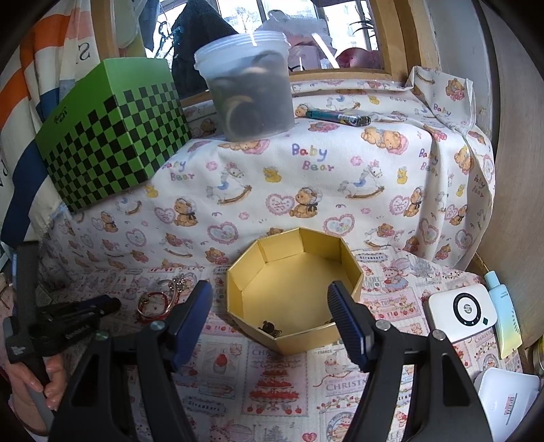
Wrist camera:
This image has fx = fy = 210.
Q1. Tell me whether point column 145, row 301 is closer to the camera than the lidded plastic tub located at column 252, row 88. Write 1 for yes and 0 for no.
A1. 0

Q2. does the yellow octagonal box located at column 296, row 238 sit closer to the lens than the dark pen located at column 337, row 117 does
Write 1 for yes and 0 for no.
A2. 0

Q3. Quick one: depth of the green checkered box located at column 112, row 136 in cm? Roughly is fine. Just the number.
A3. 14

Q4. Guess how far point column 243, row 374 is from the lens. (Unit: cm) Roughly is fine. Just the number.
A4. 15

